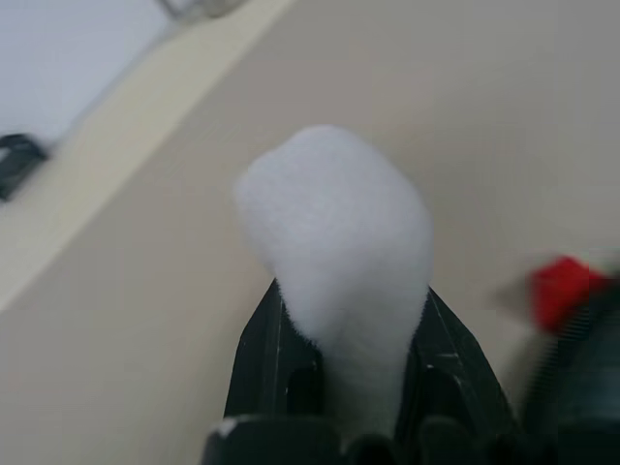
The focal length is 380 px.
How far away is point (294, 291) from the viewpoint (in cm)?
6.4

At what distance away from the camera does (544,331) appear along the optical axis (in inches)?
5.04

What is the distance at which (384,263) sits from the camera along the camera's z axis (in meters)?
0.062

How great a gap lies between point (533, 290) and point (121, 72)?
1.858ft

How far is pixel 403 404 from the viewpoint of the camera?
0.207 feet

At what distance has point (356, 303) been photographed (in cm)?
6.2

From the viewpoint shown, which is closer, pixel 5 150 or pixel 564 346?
pixel 564 346

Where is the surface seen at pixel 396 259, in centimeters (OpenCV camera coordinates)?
(1.4, 0.4, 6.2)

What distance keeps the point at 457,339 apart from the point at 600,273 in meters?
0.098

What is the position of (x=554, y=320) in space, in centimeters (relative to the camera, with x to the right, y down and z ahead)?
(8.1, 2.9, 12.7)

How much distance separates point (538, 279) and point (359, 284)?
0.350 feet

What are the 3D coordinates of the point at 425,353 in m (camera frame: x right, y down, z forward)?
(0.018, 0.019, 0.061)

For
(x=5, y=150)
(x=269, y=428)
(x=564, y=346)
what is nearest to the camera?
(x=269, y=428)

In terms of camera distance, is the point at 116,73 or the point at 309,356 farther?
the point at 116,73

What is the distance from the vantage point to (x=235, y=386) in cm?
5.7

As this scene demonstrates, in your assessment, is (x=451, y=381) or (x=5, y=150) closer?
(x=451, y=381)

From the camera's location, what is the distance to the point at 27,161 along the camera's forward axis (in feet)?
1.584

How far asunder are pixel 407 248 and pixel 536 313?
0.099 metres

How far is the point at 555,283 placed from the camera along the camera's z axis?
5.14 inches

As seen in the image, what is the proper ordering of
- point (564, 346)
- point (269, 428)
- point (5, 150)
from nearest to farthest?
point (269, 428), point (564, 346), point (5, 150)

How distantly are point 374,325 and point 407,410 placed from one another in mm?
15

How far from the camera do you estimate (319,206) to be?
0.062 meters
